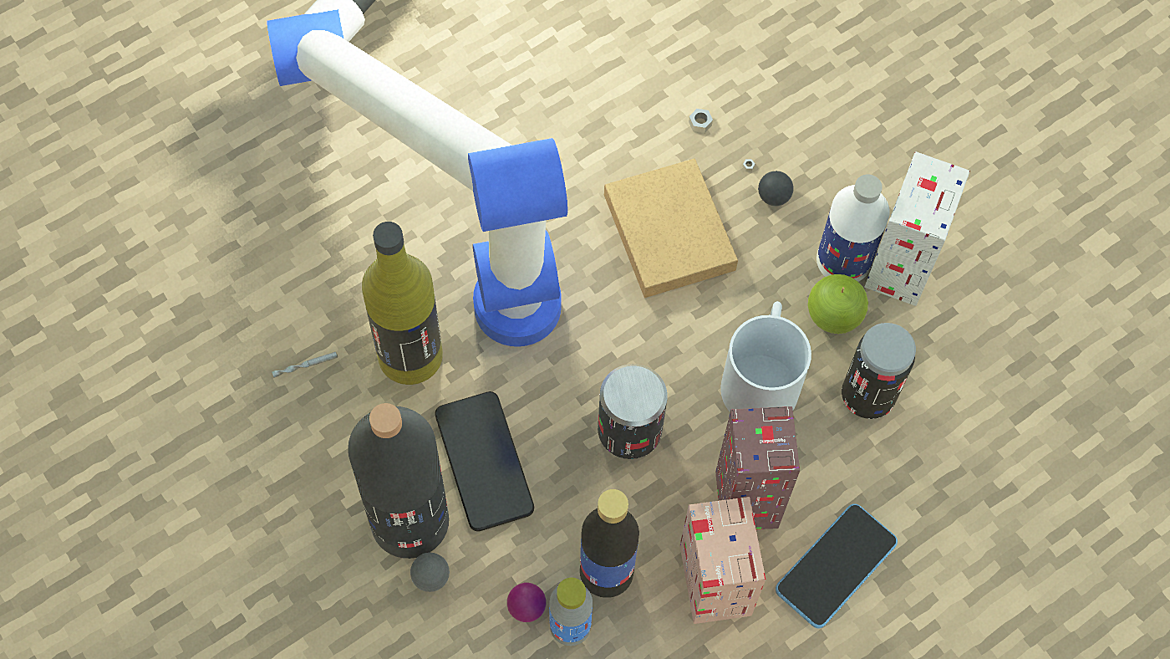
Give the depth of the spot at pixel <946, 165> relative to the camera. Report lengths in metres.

Roughly 1.94 m

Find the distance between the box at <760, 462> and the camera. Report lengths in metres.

Roughly 1.77 m

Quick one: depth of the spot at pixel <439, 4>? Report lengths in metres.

Roughly 2.23 m

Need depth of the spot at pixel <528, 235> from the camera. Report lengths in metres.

Roughly 1.77 m

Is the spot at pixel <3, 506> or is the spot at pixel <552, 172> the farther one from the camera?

The spot at pixel <3, 506>

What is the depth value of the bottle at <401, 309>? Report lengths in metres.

Roughly 1.83 m

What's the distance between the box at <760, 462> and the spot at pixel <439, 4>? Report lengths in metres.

Roughly 0.81 m

